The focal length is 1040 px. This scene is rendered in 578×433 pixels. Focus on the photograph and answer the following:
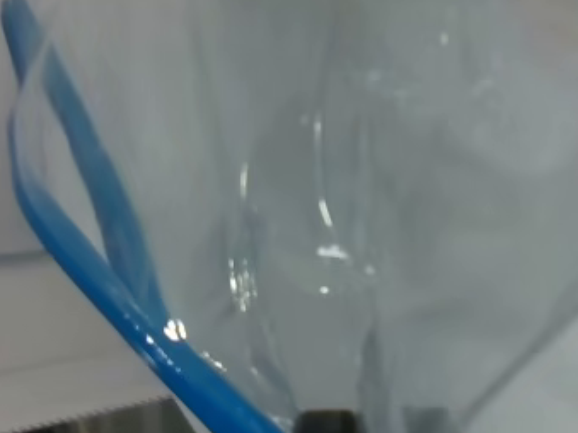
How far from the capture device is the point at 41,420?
4.948 feet

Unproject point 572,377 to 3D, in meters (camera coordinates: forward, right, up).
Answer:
(0.254, 0.070, -0.040)

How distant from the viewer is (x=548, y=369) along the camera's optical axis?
0.262m

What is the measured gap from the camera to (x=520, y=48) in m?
0.267

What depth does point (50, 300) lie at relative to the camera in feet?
4.635

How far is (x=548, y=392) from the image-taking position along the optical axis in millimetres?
264

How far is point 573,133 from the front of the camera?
251mm

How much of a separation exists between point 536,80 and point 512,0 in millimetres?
24

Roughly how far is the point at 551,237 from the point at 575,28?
0.170ft

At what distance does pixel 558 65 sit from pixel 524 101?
0.014 metres

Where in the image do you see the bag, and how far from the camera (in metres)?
[510,82], 0.270 metres

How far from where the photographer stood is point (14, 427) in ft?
4.914

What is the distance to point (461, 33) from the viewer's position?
0.287m

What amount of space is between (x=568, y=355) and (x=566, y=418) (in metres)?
0.017

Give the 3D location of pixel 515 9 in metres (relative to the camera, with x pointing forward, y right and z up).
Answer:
(0.268, 0.059, 0.054)
